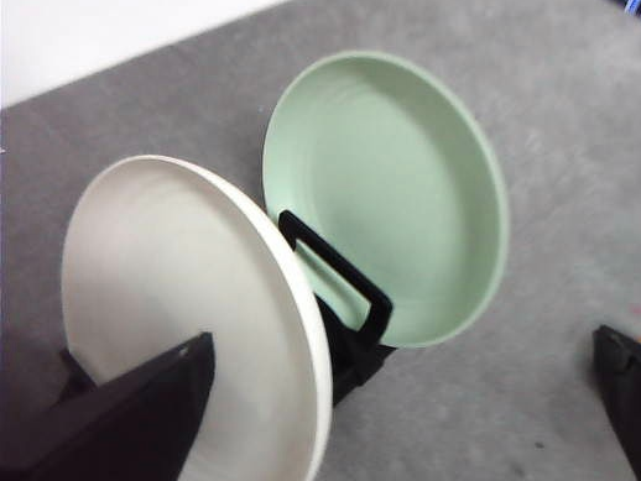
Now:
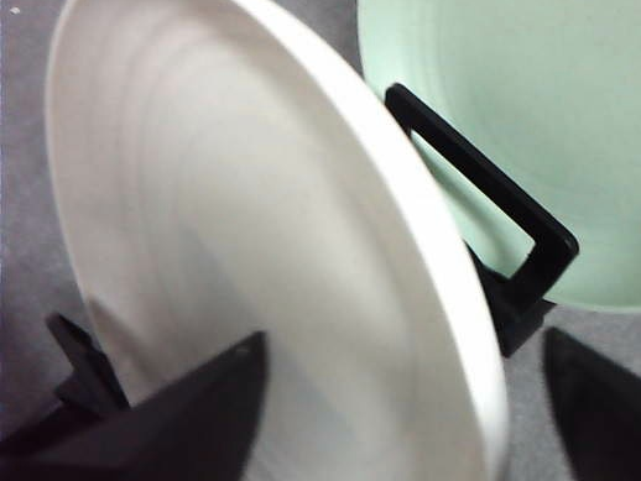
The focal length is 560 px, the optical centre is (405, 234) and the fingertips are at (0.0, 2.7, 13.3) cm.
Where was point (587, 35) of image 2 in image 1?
[392, 184]
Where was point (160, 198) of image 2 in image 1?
[137, 278]
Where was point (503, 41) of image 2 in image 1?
[349, 186]
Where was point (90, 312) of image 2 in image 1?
[74, 354]
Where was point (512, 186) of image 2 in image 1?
[354, 270]
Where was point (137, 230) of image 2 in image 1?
[115, 300]
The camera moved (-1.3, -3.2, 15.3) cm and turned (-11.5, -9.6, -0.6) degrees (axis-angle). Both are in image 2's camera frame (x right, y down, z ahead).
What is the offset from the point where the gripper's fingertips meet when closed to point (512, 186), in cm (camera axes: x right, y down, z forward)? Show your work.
Match in image 1: (354, 270)
Lens distortion: small
Without the rotation = (354, 270) rotated by (11.5, 9.6, 0.6) degrees = (449, 157)
Shift in x = 449 - 512 = -63 px
Pixels from centre = 449 - 405 = 44 px
Depth = (focal length * move right - pixels from centre * move ahead) / shift = (560 * (-1.3) - 44 * 15.3) / (-63) = (-728 - 673.2) / (-63) = -1401.2 / (-63) = 22.2 cm
Right of the camera = (x - centre x) * depth / focal length = (512 - 405) * 22.2 / 560 = 4.2 cm
Down from the camera = (y - centre y) * depth / focal length = (186 - 234) * 22.2 / 560 = -1.9 cm
Offset = (right, down, depth) - fingertips = (4.2, -1.9, 22.2) - (0.0, 2.7, 13.3) = (4.2, -4.6, 8.9) cm
Would closing now pinch that exact spot? no
